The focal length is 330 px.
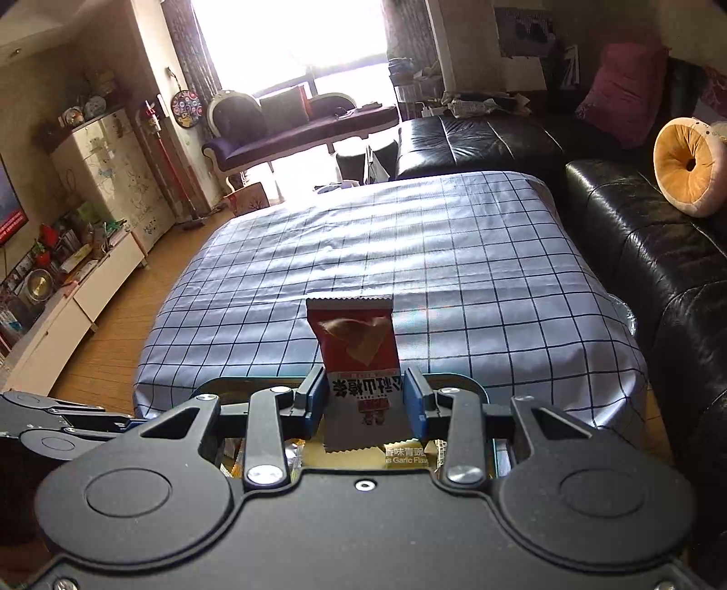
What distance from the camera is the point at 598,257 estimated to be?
94.2cm

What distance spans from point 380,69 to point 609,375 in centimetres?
308.4

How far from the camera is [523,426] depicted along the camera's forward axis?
7.0cm

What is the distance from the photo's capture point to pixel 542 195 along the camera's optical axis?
54.0cm

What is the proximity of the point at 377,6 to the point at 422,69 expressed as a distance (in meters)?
0.800

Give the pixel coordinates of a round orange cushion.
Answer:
[686,164]

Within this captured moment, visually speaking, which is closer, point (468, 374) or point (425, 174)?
point (468, 374)

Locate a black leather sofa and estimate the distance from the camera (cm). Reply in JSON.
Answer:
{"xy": [636, 236], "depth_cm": 70.8}

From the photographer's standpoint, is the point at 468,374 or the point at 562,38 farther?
the point at 562,38

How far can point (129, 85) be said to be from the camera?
73.10 inches

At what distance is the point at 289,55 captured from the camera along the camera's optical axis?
2471 mm

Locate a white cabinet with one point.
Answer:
(68, 300)

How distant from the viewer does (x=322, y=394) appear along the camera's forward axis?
121mm

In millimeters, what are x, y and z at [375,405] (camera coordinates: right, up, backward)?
(3, -45, -135)

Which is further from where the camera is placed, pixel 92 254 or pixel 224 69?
pixel 224 69

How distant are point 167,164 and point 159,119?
1.294ft

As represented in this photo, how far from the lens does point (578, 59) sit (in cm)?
151.2

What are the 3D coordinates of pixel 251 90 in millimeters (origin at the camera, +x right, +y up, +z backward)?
(-1106, 1961, -2683)

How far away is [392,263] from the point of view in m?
0.454

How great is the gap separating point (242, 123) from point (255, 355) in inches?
114.80
